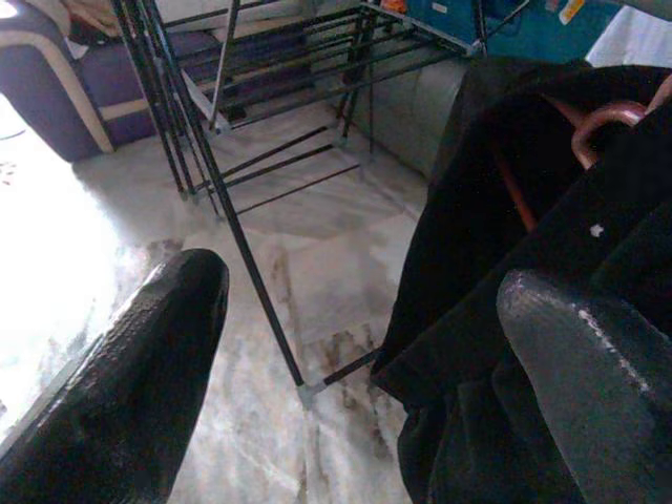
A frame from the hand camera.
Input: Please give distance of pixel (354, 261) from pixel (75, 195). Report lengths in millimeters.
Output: 896 mm
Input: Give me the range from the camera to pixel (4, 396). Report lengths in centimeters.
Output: 85.9 cm
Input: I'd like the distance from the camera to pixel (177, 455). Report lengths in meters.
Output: 0.073 m
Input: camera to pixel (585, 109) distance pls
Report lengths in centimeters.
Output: 17.9 cm
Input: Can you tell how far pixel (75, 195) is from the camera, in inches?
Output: 50.7 in
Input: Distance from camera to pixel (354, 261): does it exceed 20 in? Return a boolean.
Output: true
